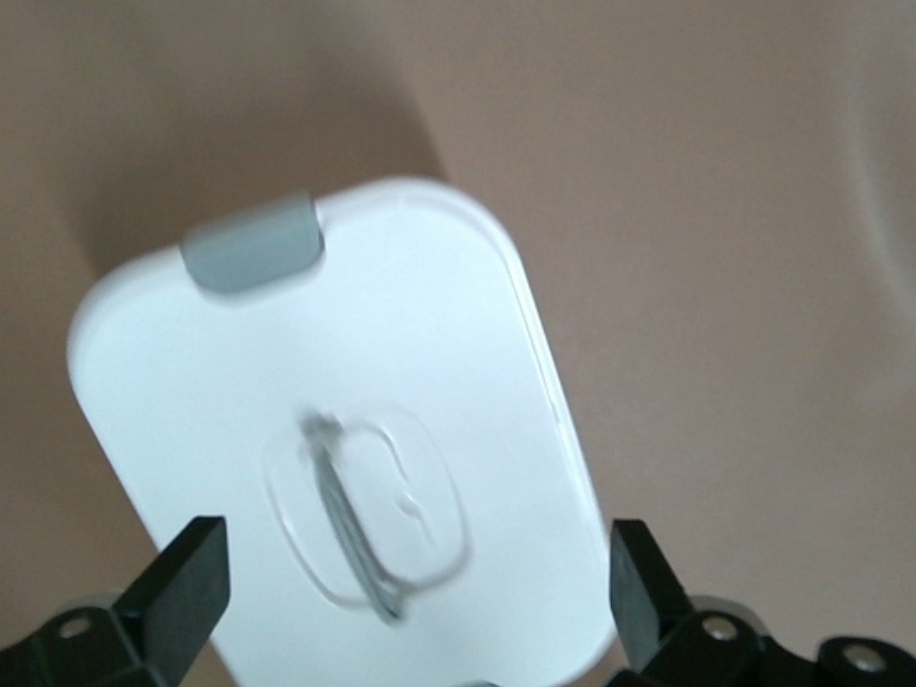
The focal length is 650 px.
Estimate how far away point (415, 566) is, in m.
0.369
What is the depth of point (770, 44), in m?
0.438
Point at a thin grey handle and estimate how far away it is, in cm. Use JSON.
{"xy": [322, 430], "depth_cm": 33.5}
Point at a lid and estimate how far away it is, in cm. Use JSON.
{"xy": [326, 377], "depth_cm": 32.5}
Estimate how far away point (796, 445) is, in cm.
53.2
